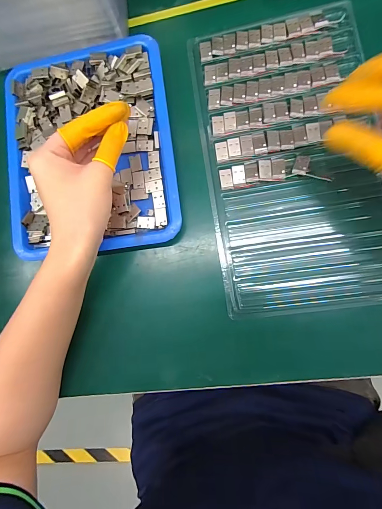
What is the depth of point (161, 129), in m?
0.288
